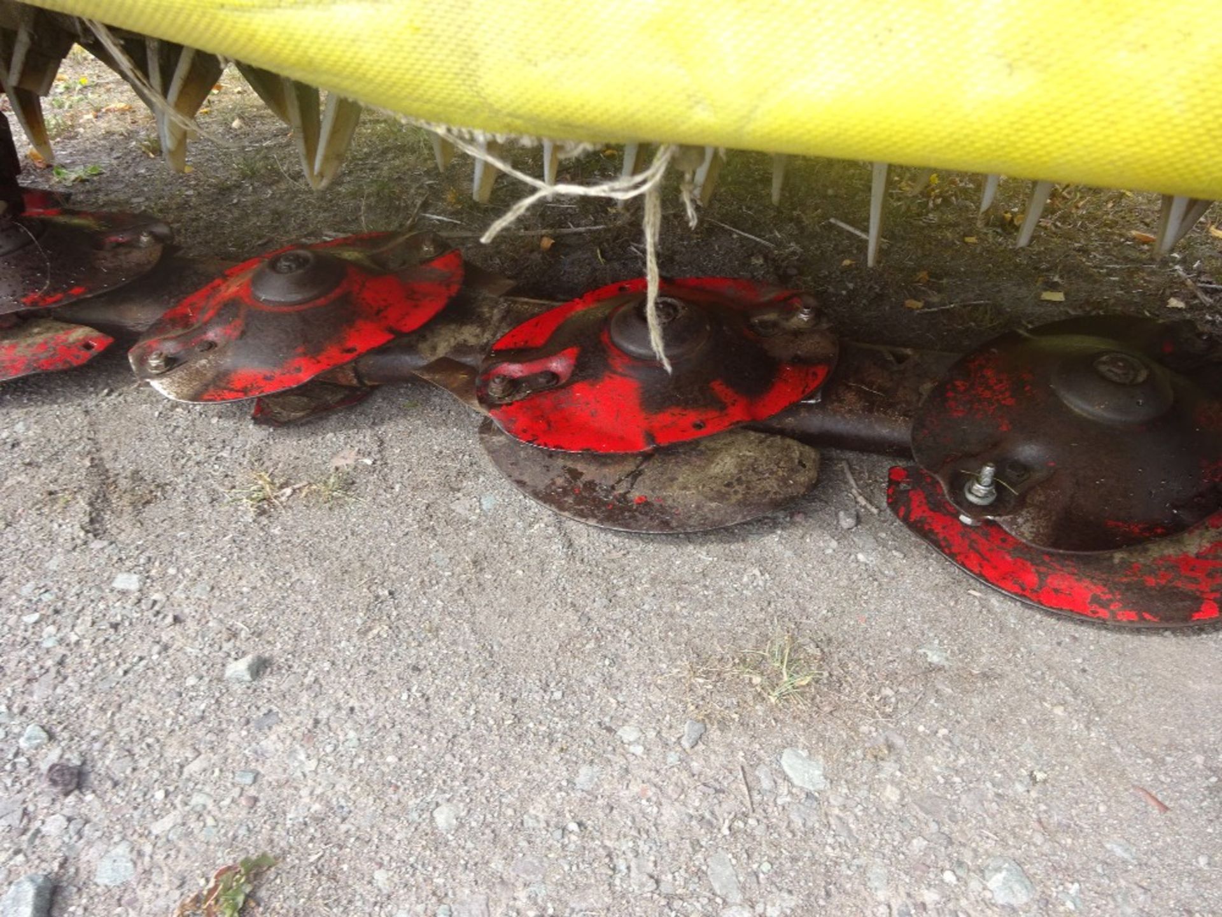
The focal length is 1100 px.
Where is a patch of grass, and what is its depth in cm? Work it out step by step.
Pixel: (755, 676)
Edge pixels: (688, 693), (821, 660)
Span in pixels = sqrt((821 - 688)**2 + (693 - 660)**2) = 137 px
Physical span ~ 13.3 cm
Distance from the camera = focal length * physical span / span in pixels = 1100 * 13.3 / 137 = 106.8 cm
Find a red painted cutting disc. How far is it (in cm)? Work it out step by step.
Pixel: (626, 381)
Edge pixels: (477, 393), (834, 339)
Span in pixels = sqrt((834 - 477)**2 + (393 - 339)**2) = 361 px
Physical span ~ 39.8 cm
Distance from the camera = focal length * physical span / span in pixels = 1100 * 39.8 / 361 = 121.3 cm
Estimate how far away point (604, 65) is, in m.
0.785
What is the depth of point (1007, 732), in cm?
102.7
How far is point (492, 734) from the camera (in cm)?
103.6
